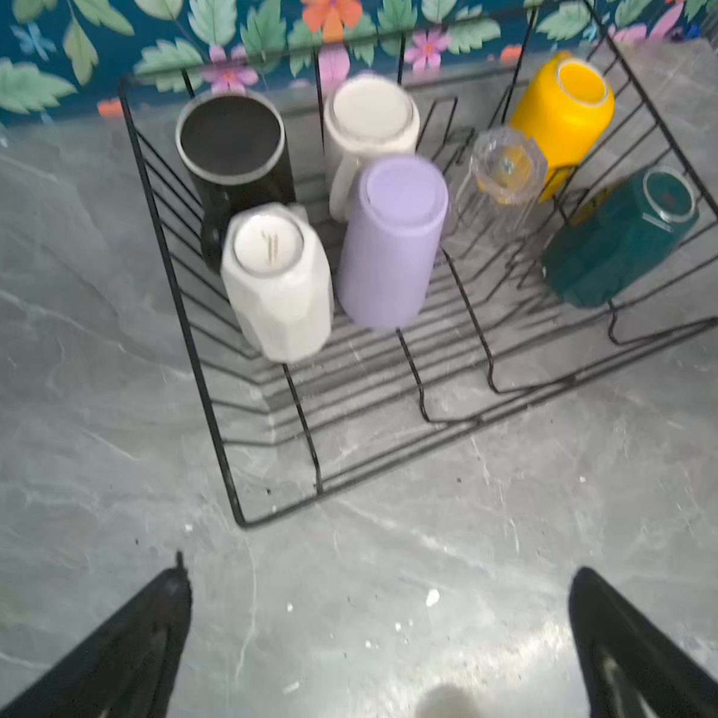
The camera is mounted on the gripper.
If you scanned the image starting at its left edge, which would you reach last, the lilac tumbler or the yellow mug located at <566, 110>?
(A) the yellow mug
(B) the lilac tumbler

A

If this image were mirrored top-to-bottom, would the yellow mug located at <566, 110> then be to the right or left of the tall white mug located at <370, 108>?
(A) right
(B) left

A

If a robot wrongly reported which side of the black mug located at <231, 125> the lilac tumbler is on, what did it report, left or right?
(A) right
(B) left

B

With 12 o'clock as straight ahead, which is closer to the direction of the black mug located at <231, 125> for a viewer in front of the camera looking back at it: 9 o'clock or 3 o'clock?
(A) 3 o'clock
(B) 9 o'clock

A

